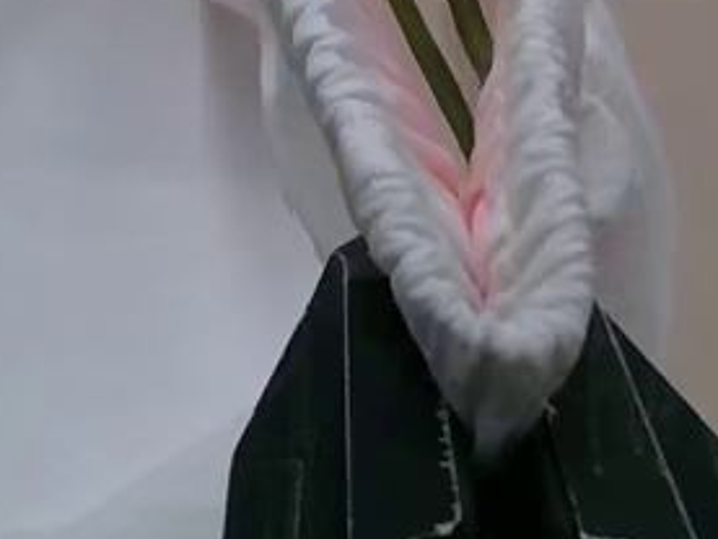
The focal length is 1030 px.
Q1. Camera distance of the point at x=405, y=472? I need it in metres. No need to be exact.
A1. Around 0.06 metres.

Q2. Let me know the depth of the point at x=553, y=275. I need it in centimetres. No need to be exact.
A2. Around 7 centimetres.

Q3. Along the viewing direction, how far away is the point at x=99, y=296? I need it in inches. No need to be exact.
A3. Around 9 inches.

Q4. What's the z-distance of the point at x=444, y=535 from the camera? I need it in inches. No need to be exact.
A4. Around 2 inches.

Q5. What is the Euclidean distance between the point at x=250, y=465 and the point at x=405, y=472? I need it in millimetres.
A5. Around 10 millimetres.

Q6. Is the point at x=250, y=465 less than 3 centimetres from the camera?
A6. No.

